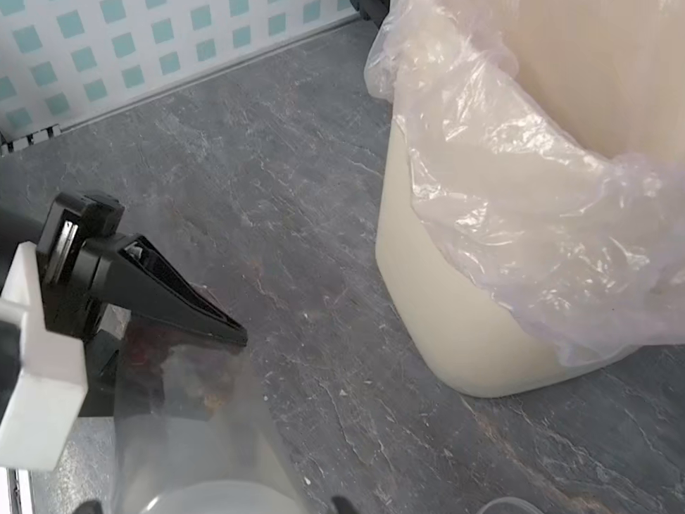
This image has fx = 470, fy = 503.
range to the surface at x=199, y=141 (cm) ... 58.2
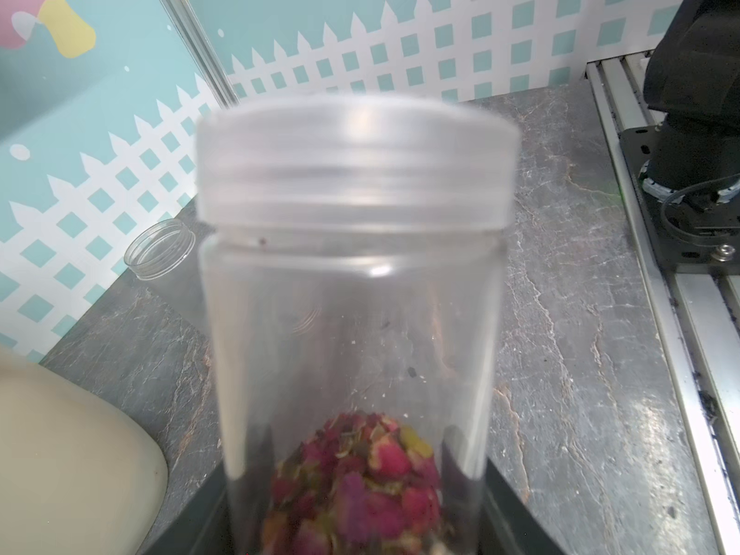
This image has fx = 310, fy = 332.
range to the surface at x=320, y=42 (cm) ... 59.2
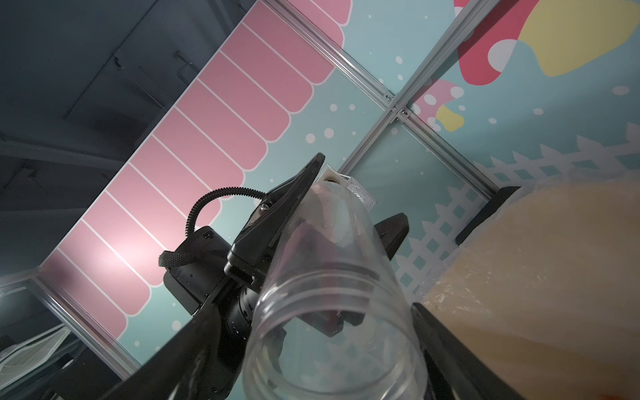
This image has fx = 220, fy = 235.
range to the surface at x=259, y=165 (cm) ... 66.5
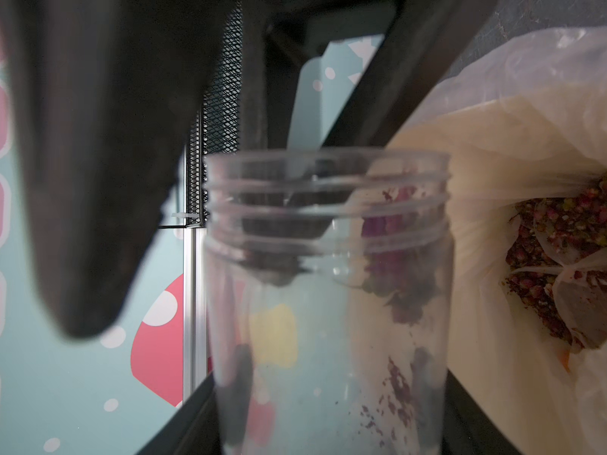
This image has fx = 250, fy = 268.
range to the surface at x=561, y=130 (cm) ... 9.8
